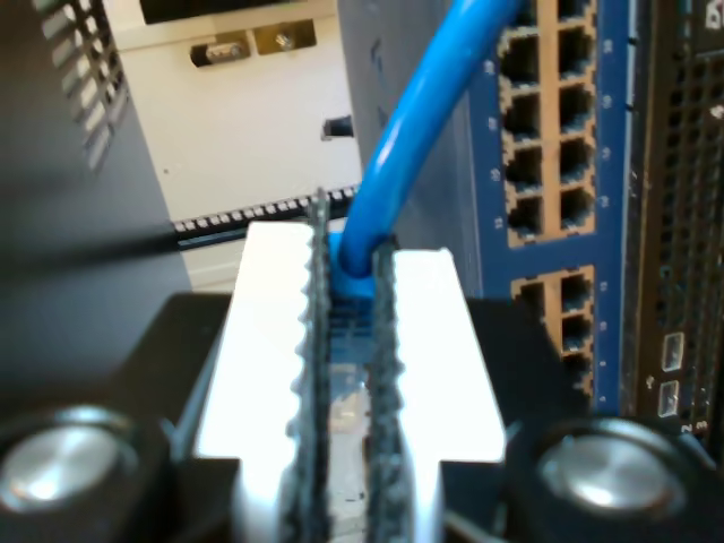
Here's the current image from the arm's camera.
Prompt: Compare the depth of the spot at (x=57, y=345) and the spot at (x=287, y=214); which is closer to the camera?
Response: Of the spot at (x=57, y=345) and the spot at (x=287, y=214), the lower depth value goes to the spot at (x=57, y=345).

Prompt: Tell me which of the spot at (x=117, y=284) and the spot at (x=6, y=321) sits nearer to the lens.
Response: The nearer to the camera, of the spot at (x=117, y=284) and the spot at (x=6, y=321), is the spot at (x=6, y=321).

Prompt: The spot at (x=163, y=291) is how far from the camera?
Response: The range from the camera to the spot at (x=163, y=291) is 19.7 in.

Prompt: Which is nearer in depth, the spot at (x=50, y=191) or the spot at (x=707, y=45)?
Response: Comparing the spot at (x=50, y=191) with the spot at (x=707, y=45), the nearer to the camera is the spot at (x=707, y=45).

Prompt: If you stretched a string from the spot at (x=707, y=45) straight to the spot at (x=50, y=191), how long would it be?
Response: In the real scene, the spot at (x=707, y=45) and the spot at (x=50, y=191) are separated by 10.3 in, point to point.

